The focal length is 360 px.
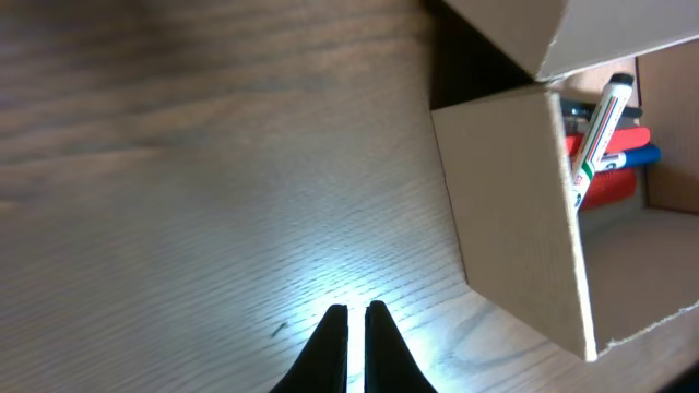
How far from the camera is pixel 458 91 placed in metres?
0.24

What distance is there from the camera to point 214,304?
211 mm

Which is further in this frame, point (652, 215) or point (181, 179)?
point (652, 215)

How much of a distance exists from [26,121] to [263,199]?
12.0cm

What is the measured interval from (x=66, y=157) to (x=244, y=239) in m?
0.10

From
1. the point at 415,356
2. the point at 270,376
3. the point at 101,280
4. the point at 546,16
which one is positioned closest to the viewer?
the point at 546,16

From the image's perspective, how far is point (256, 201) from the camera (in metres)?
0.21

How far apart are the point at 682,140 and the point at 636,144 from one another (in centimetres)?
3.2

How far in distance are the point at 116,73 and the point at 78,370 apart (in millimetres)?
163

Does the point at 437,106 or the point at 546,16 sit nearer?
the point at 546,16

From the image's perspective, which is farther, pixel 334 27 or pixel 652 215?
pixel 652 215

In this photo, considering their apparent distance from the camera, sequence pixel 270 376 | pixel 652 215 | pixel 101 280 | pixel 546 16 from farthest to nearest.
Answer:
pixel 652 215 → pixel 270 376 → pixel 101 280 → pixel 546 16

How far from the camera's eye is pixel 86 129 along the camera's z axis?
180 millimetres

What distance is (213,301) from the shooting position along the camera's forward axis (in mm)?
211

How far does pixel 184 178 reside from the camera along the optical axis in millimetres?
197

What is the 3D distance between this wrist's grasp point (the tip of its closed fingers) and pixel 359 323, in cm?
15.7

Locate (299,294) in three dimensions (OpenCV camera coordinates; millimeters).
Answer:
(-34, 62, 227)

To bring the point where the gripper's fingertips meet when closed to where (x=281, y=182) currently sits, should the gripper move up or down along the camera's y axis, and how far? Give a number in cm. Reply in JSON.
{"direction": "up", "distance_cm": 4.2}

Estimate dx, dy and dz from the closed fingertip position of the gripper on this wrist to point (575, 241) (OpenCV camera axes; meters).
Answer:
(0.099, -0.014, 0.060)

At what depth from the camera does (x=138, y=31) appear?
18.1cm

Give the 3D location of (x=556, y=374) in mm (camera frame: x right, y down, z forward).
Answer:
(179, 156, 308)

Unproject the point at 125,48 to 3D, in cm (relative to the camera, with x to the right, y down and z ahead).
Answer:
(-11.7, -7.7, 18.0)

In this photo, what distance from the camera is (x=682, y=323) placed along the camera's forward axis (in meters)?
0.35

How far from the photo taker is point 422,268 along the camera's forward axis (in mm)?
251

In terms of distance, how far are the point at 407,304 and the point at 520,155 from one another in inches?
5.24

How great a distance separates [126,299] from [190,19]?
15.8 cm

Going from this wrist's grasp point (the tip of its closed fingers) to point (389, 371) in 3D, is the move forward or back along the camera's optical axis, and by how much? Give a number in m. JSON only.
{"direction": "back", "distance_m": 0.035}
